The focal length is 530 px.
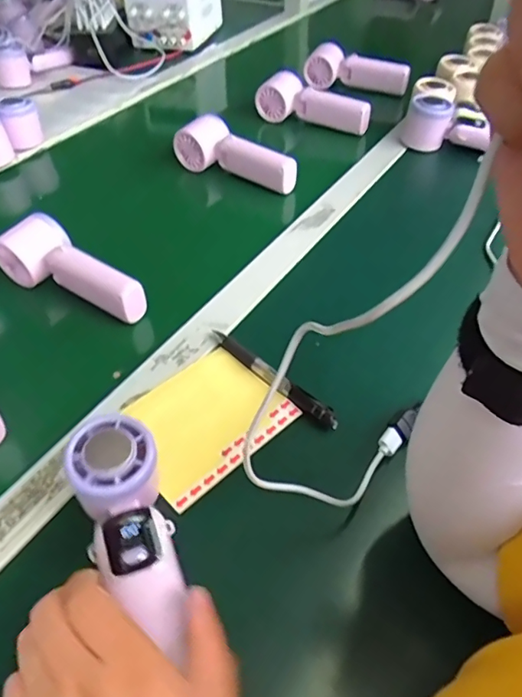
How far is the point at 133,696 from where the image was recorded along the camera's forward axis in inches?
8.93

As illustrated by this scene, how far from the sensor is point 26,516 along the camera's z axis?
0.358 meters

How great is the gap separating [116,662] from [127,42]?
1.127 metres

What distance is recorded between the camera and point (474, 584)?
0.950 ft

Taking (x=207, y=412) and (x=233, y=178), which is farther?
(x=233, y=178)

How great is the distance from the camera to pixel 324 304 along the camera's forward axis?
26.16 inches

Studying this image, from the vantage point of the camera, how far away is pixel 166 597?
291 mm

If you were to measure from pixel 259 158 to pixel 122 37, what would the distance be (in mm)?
622

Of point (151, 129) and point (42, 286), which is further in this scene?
point (151, 129)

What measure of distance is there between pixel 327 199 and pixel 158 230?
0.901 feet

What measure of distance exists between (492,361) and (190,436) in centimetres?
27.5

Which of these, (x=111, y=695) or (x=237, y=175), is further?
(x=237, y=175)

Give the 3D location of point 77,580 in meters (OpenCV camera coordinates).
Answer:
(-0.093, 0.118, 0.268)

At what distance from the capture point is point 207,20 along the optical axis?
1.060 m

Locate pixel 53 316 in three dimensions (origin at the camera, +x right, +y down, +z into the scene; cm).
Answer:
(-21.9, -3.4, 55.6)

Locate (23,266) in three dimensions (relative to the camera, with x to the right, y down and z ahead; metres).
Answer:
(-0.231, -0.080, 0.513)

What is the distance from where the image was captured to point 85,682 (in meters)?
0.232

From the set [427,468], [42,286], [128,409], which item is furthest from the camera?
[42,286]

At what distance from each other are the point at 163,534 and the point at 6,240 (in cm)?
34.3

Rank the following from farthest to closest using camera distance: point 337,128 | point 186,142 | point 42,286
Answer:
point 337,128, point 186,142, point 42,286

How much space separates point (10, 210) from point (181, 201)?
23.9 cm

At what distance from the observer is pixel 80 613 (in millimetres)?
249

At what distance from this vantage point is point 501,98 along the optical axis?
0.144 metres
